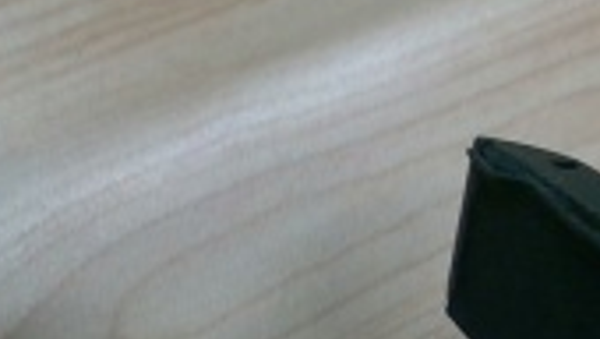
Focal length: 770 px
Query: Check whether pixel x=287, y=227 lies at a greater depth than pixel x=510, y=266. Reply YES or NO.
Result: YES
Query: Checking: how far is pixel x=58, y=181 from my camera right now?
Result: 12.0 cm
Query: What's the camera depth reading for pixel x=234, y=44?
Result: 13.9 cm
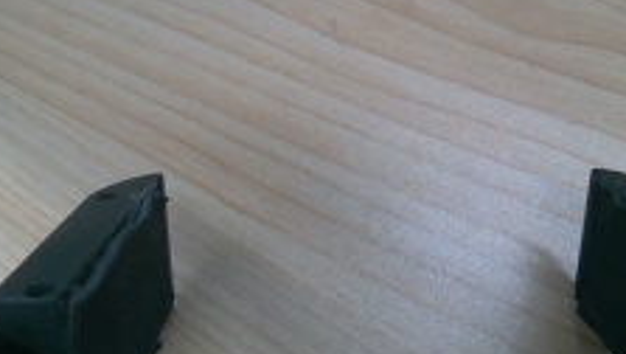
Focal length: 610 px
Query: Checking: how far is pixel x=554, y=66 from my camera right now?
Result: 16.8 cm
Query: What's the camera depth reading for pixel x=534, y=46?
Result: 17.1 cm
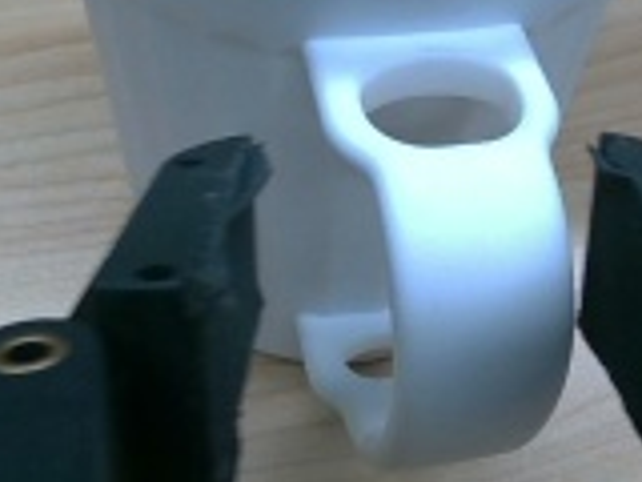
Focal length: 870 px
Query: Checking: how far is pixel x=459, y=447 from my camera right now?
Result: 9.4 cm
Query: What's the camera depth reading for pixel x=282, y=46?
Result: 10.1 cm
